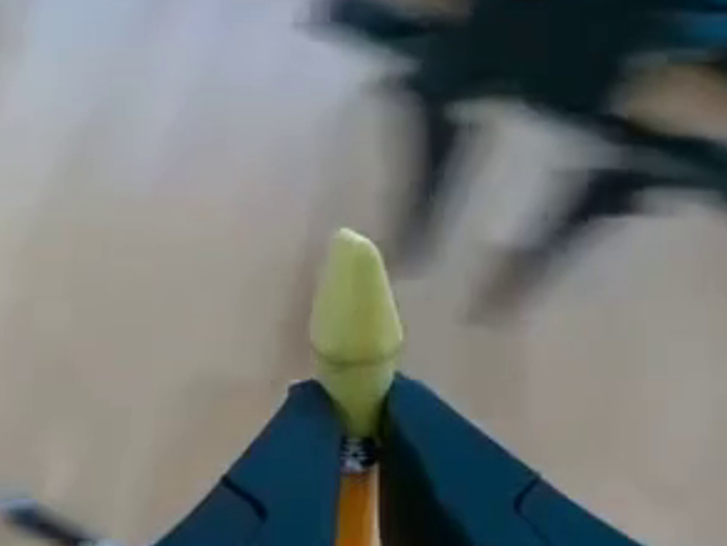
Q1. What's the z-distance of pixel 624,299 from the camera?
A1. 19.3 in

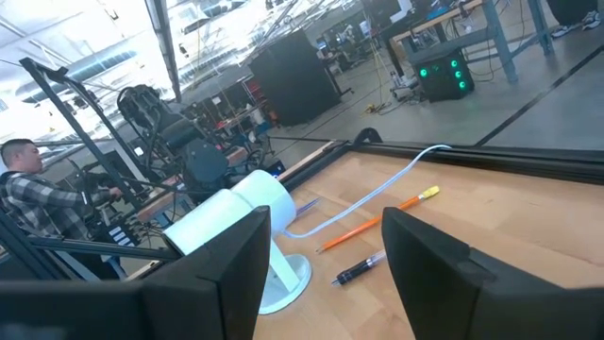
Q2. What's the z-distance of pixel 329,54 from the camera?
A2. 174.8 in

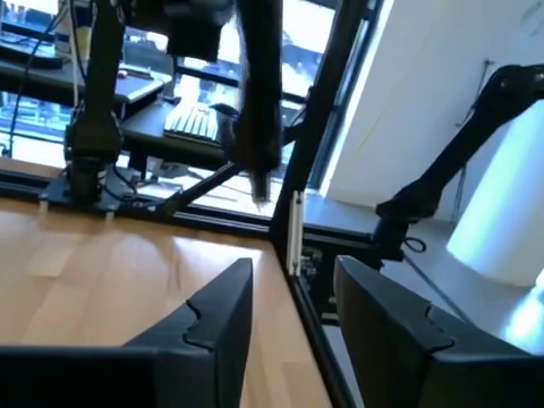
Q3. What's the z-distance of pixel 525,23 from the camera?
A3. 131.3 in

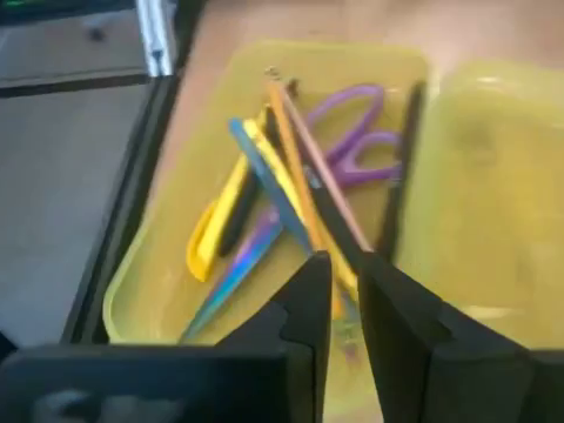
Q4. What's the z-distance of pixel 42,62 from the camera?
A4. 69.3 in

